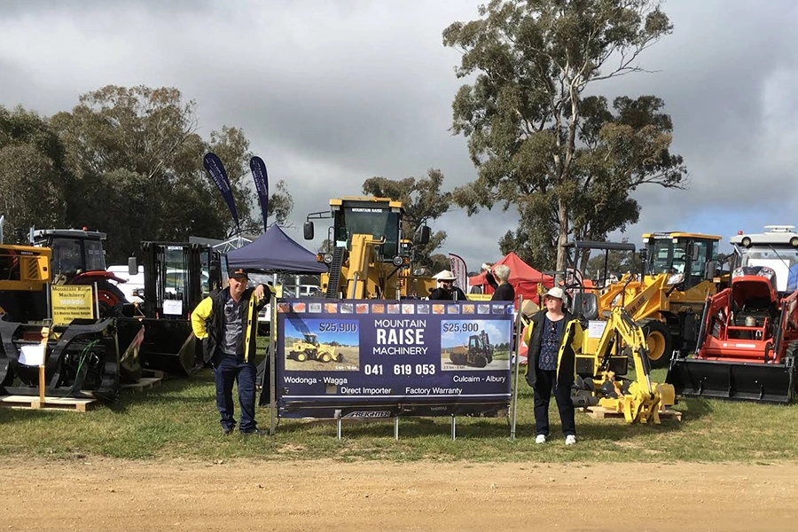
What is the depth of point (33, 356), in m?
8.898
